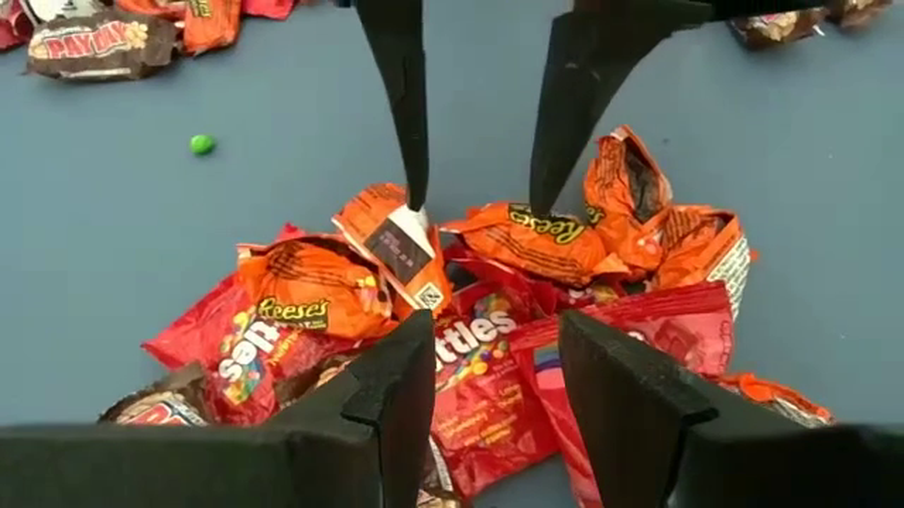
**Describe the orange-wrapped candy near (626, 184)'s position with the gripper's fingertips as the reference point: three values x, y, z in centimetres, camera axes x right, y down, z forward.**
(6.9, -5.3, 10.1)

